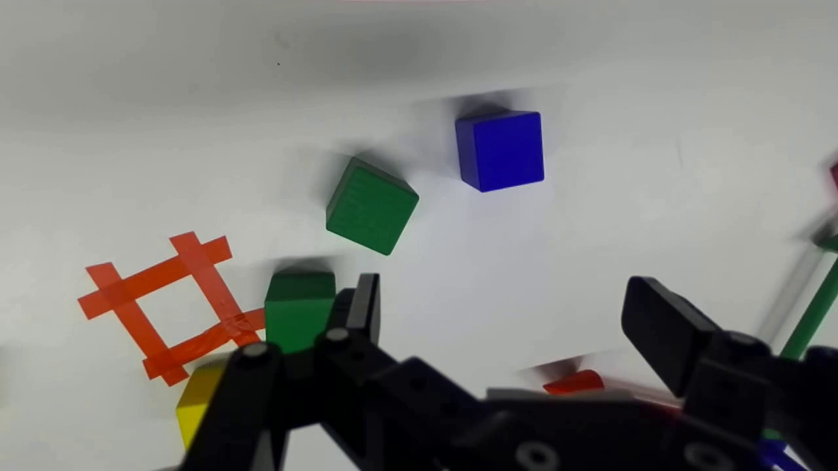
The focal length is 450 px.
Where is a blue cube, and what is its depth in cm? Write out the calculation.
Location: (501, 151)
Endpoints: (458, 152), (542, 142)
Apparent size = sqrt((542 - 458)^2 + (152 - 142)^2) = 85 px
True size: about 6.1 cm
Distance from the camera = focal length * true size / apparent size = 450 * 6.1 / 85 = 32.3 cm
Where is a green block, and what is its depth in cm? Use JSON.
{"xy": [371, 206], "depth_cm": 30.6}
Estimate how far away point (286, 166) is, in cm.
33.6
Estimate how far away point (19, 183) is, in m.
0.31
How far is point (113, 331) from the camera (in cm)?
34.6
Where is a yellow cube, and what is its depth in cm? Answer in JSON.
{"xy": [193, 402], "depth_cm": 32.6}
